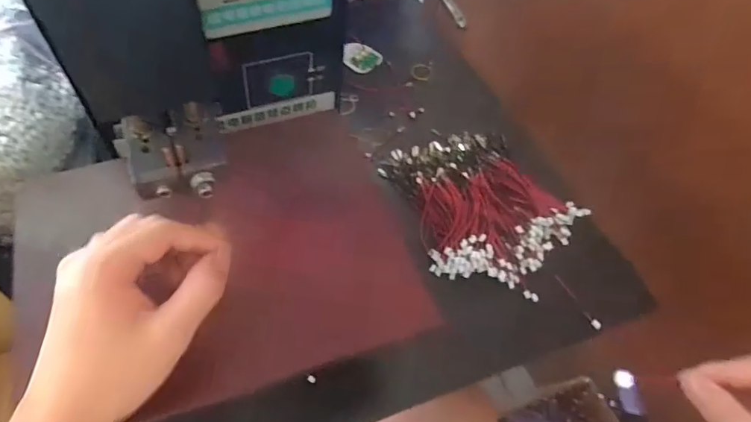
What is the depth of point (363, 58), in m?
0.645
